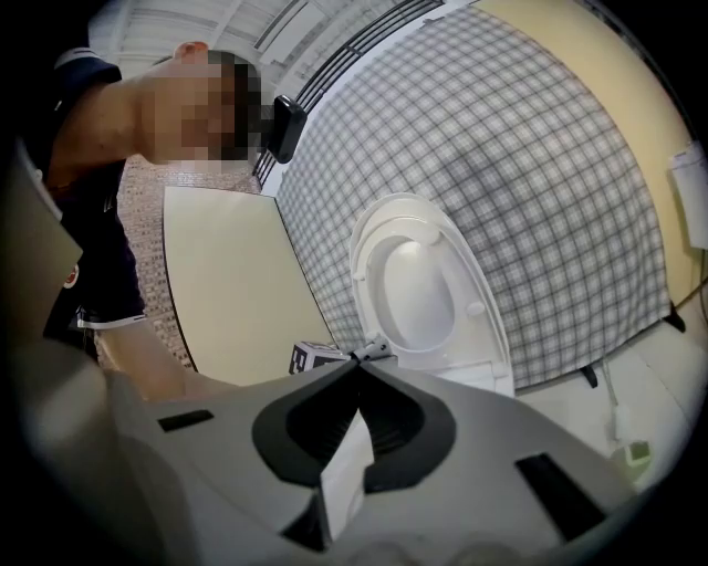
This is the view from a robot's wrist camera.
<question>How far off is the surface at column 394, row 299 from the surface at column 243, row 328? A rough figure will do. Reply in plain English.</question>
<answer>I'd say 0.83 m.</answer>
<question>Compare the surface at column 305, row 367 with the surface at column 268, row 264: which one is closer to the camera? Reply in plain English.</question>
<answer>the surface at column 305, row 367</answer>
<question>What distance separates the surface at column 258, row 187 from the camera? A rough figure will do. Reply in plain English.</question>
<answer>The surface at column 258, row 187 sits about 2.81 m away.</answer>
